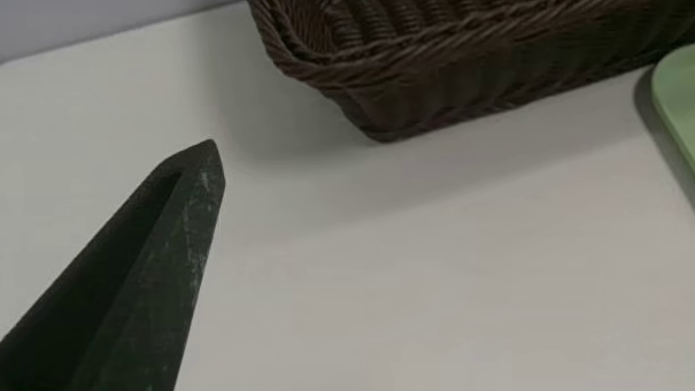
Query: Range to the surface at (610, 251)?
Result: It's about 368 millimetres away.
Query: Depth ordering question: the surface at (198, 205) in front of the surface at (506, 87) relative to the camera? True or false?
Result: True
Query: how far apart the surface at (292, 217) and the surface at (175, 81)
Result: Straight line: 152 millimetres.
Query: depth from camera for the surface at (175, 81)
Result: About 514 millimetres.
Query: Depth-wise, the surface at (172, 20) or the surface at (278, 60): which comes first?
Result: The surface at (278, 60) is nearer.
